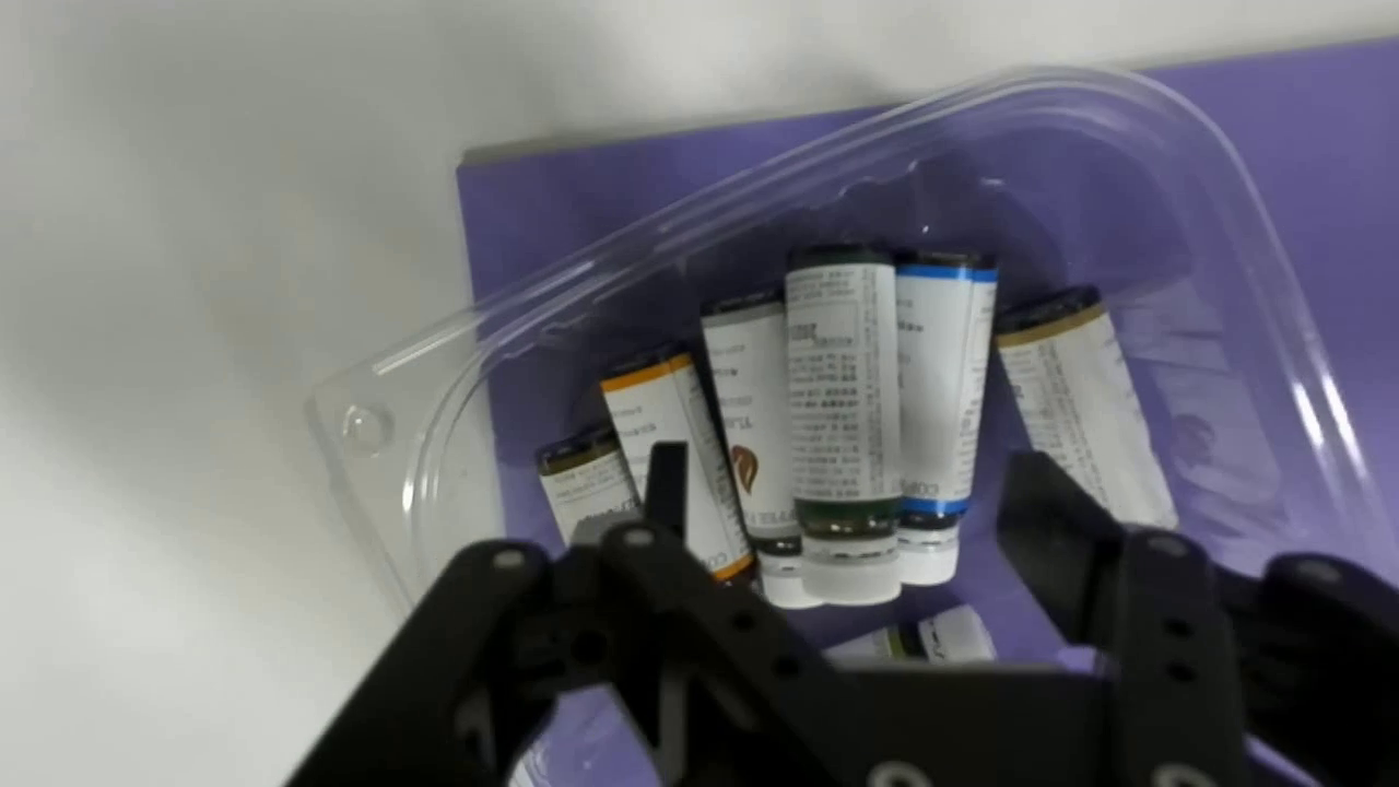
The photo places the green-banded bottle @ (843,383) at a depth of 18 cm.
The actual distance between the blue-banded bottle @ (943,383) and the orange-banded bottle @ (651,410) is close to 7 cm.
The photo places the gold-banded bottle @ (1086,409) at a depth of 17 cm.
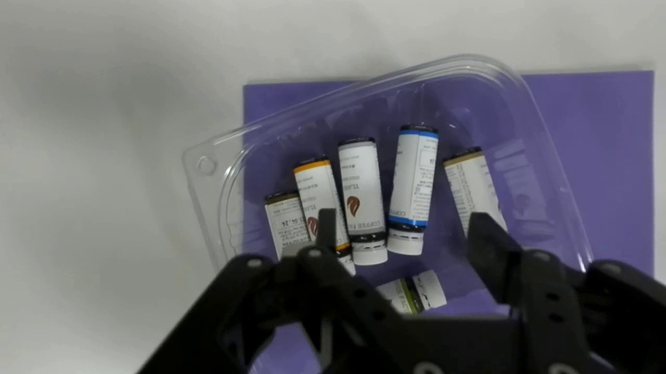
The photo places the blue-banded bottle @ (413,176) at a depth of 23 cm.
The actual distance between the gold-banded bottle @ (470,182) and the orange-banded bottle @ (316,192) is close to 9 cm.
The photo places the grey-banded bottle @ (364,171) at a depth of 23 cm.
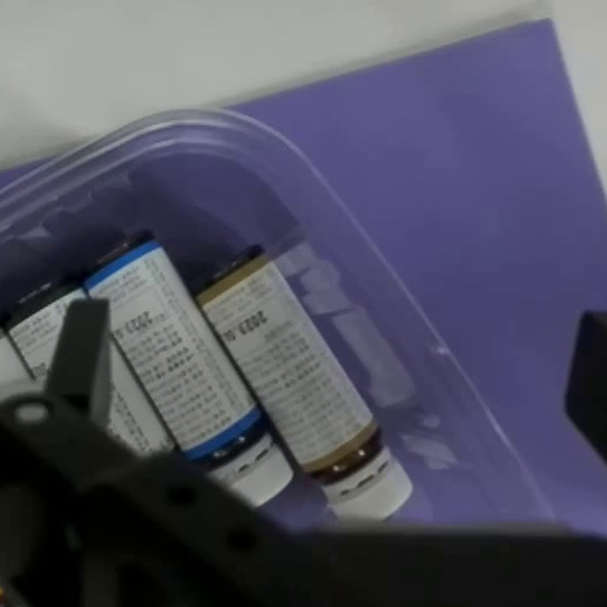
The photo places the blue-banded bottle @ (173,346) at a depth of 23 cm.
The actual distance between the blue-banded bottle @ (173,346) and the brown-banded bottle @ (291,364) is close to 3 cm.
The photo places the brown-banded bottle @ (291,364) at a depth of 23 cm.
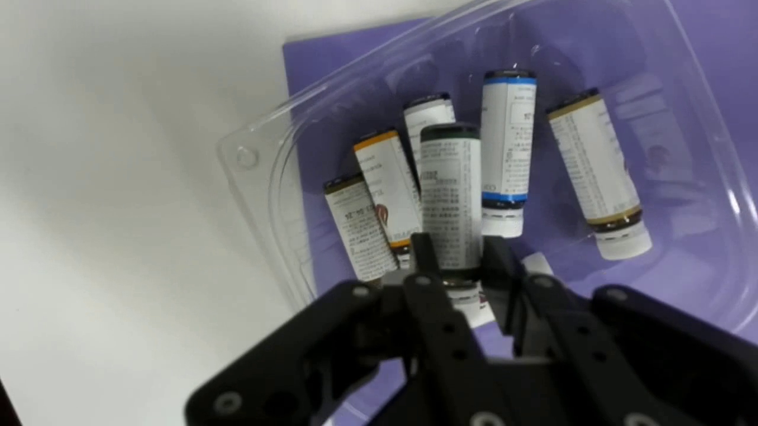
The photo places the purple sheet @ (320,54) at a depth of 24 cm.
The actual distance between the gold-banded bottle @ (597,163) and the brown-banded bottle @ (361,231) is close to 11 cm.
The photo places the brown-banded bottle @ (361,231) at a depth of 22 cm.
